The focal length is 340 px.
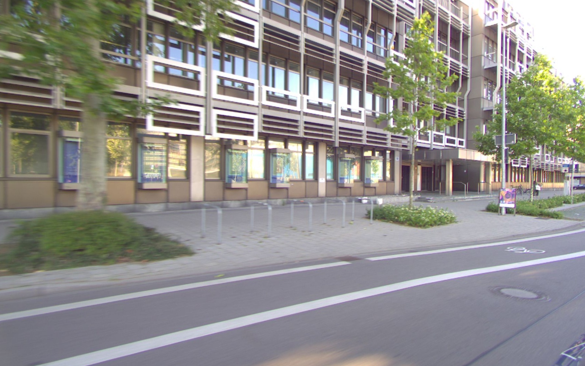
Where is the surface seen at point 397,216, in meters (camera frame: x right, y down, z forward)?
(3.98, 1.21, 12.98)

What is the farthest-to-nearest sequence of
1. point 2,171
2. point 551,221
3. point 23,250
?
point 551,221 > point 2,171 > point 23,250

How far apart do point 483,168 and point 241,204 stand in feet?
90.5

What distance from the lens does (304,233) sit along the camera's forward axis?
380 inches

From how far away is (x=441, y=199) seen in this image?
22.6 meters

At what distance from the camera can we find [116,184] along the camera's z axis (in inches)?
501

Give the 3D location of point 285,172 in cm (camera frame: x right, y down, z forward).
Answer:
(-35, -53, 1777)

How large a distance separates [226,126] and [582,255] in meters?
12.0

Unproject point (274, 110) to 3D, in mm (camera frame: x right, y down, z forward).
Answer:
(-854, -3251, 15986)

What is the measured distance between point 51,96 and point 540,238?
1508 cm

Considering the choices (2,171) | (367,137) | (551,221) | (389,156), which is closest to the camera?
(2,171)

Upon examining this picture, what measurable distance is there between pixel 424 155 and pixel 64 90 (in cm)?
2398

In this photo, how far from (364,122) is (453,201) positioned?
310 inches

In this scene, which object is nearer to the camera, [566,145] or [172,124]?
[172,124]

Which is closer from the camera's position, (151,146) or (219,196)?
(151,146)

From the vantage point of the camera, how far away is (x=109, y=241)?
653 centimetres

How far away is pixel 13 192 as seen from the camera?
10.9 metres

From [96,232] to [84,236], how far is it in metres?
0.19

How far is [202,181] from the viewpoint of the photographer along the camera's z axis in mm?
14860

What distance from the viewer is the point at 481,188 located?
3355cm

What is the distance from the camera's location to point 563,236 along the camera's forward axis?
10.3 meters

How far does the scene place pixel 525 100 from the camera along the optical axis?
18672mm

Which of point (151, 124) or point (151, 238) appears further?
point (151, 124)
